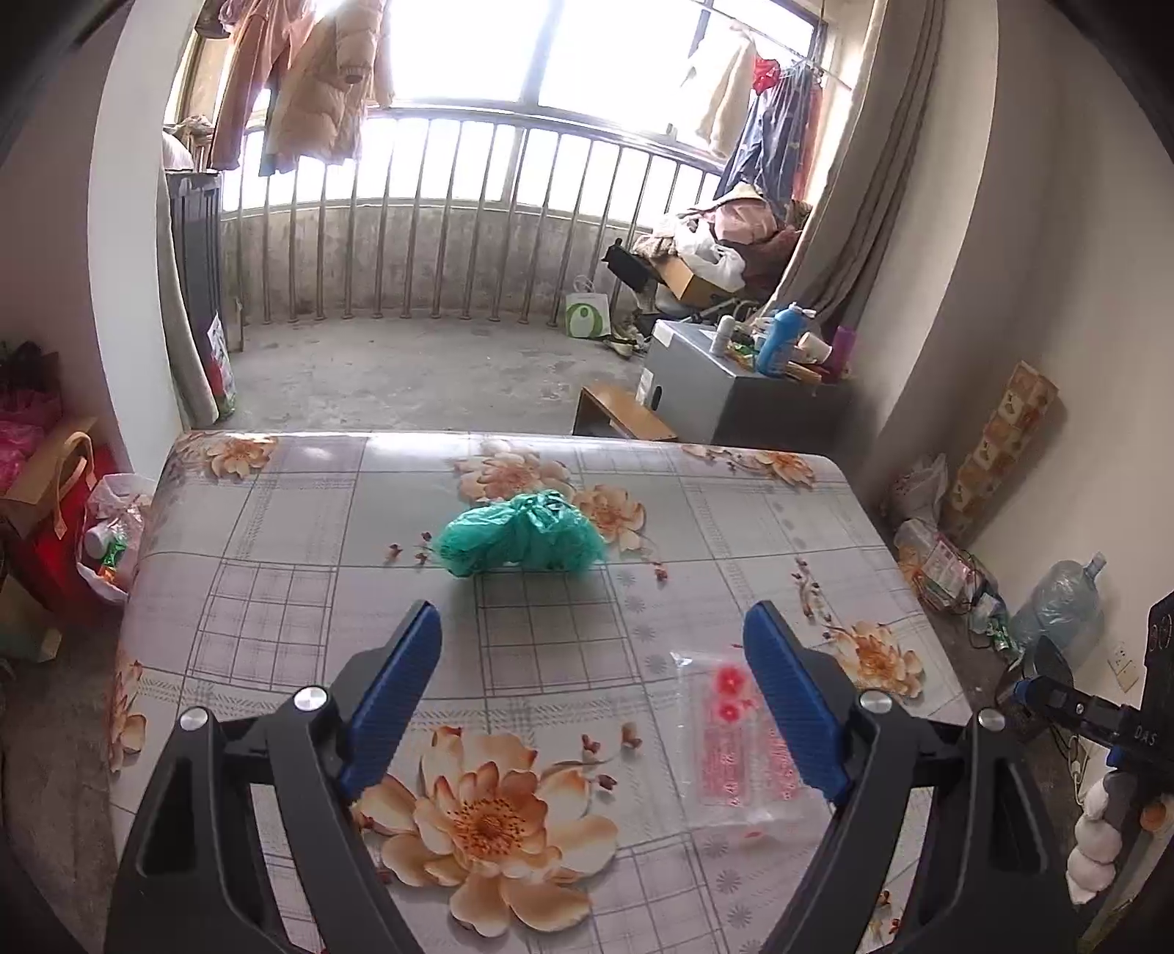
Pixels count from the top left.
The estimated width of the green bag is 1.9 in.
